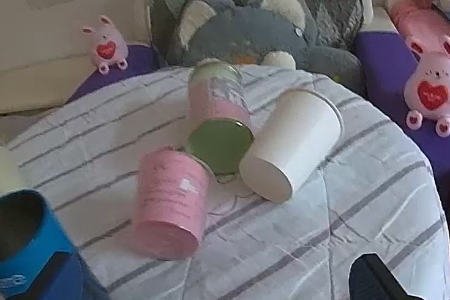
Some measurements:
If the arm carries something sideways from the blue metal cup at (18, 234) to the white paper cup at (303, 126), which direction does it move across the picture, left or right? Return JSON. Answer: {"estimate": "right"}
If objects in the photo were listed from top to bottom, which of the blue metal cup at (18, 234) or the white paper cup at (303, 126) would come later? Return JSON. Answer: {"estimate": "the blue metal cup"}
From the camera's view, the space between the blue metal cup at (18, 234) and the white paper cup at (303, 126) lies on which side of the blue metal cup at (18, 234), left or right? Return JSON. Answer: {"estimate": "right"}
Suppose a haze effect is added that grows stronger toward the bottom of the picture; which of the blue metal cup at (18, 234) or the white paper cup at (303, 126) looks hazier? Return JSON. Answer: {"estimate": "the blue metal cup"}
